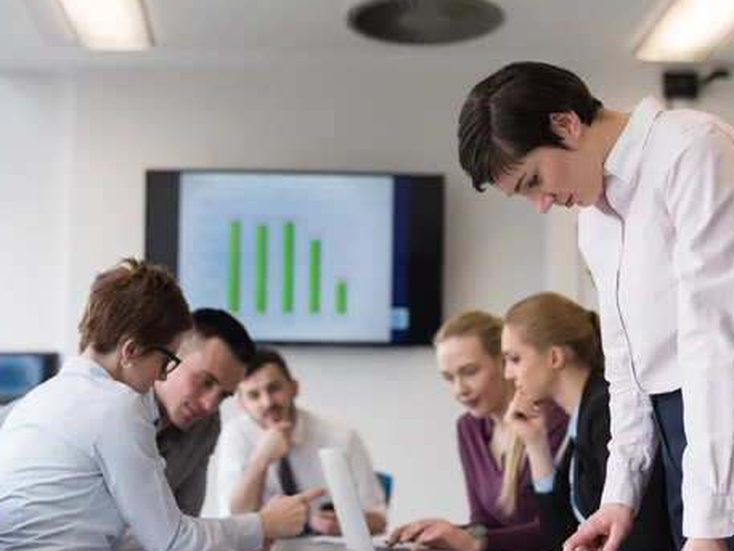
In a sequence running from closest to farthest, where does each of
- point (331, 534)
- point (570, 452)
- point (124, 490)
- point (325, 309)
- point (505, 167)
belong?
point (505, 167)
point (124, 490)
point (570, 452)
point (331, 534)
point (325, 309)

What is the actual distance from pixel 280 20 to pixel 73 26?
0.85 meters

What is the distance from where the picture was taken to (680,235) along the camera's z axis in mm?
1512

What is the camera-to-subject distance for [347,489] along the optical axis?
2.80 m

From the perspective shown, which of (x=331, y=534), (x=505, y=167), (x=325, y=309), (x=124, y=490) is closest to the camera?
(x=505, y=167)

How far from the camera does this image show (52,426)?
2.25m

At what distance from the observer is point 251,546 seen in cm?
248

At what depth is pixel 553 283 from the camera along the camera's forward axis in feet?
16.9

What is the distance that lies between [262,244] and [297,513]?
8.40ft

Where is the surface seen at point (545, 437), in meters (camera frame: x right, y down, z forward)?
(0.44, 0.40, 2.92)

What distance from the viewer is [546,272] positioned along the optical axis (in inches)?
204

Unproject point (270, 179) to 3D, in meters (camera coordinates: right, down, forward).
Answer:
(-0.42, -0.42, 5.07)

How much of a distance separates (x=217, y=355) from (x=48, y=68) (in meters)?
2.58

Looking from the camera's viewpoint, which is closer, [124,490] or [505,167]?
[505,167]

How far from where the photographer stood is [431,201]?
5094 mm

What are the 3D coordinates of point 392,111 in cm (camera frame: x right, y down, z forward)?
(11, -73, 524)

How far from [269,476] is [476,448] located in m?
0.87

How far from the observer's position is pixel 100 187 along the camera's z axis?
16.8 ft

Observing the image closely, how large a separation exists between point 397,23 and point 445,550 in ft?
8.08

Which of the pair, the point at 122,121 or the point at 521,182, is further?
the point at 122,121

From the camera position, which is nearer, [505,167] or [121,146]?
[505,167]

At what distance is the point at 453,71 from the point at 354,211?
2.56 ft

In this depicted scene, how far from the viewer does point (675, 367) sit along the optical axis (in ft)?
5.33
